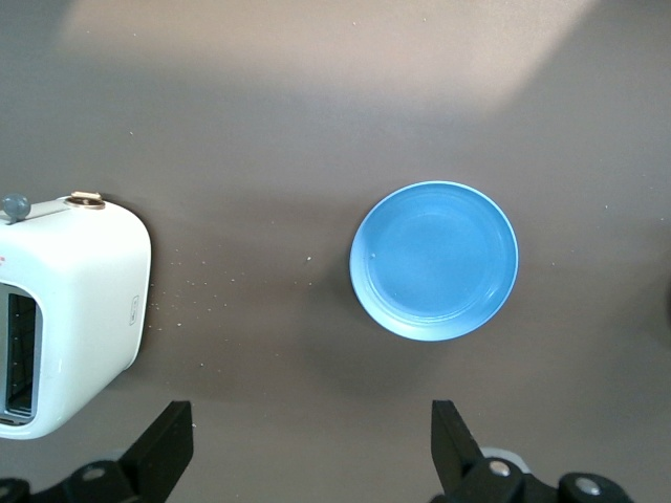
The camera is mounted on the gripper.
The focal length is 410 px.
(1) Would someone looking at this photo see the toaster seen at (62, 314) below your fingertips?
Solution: no
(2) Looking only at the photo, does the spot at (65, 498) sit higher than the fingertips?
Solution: no
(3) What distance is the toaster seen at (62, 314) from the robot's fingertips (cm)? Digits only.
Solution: 31.6
